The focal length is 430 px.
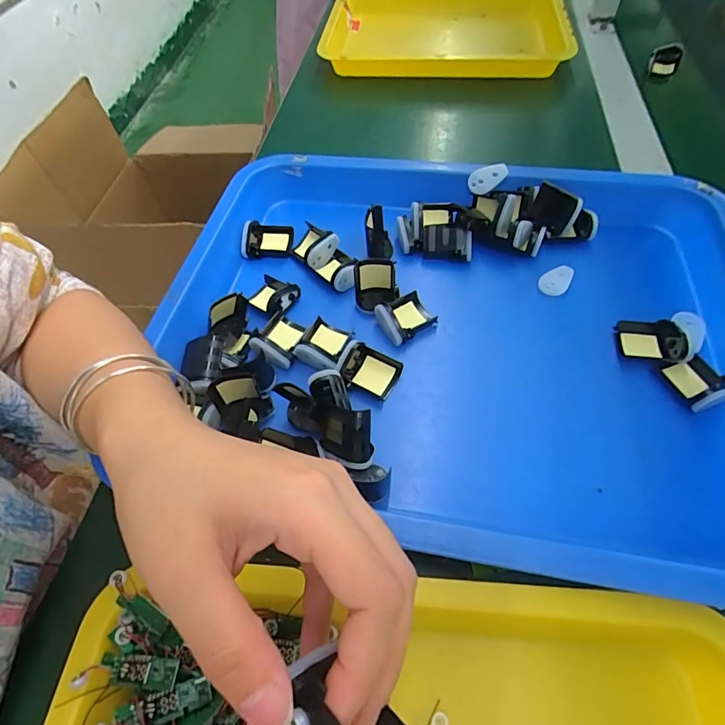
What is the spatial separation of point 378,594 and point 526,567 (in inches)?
5.03

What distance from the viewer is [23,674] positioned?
0.783 feet

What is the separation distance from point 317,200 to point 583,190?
24.7cm

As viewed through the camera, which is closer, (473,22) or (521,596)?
(521,596)

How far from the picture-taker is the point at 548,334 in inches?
13.19

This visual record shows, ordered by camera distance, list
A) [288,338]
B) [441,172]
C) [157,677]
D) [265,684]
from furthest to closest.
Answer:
1. [441,172]
2. [288,338]
3. [157,677]
4. [265,684]

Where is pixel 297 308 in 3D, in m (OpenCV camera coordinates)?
(-0.055, -0.045, 0.363)

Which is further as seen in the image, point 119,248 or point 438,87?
point 119,248

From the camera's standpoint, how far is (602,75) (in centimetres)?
71.5

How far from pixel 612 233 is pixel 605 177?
49mm

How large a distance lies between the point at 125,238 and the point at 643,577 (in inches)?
28.88

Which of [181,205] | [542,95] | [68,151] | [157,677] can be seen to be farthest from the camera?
[181,205]

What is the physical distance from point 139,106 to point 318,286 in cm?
236.0

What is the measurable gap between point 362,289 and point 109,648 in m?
0.277

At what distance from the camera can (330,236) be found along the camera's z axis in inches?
14.63

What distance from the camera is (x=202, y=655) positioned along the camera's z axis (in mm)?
118

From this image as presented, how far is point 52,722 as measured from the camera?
19.4 centimetres

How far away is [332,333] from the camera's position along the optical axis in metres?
0.346

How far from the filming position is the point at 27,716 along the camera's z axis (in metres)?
0.230

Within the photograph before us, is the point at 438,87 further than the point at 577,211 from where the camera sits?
Yes

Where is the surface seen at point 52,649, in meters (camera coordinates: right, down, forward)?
(-0.176, 0.163, 0.245)

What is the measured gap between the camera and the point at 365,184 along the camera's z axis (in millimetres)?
421

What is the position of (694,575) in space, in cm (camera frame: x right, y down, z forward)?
(16.2, 10.4, 21.1)
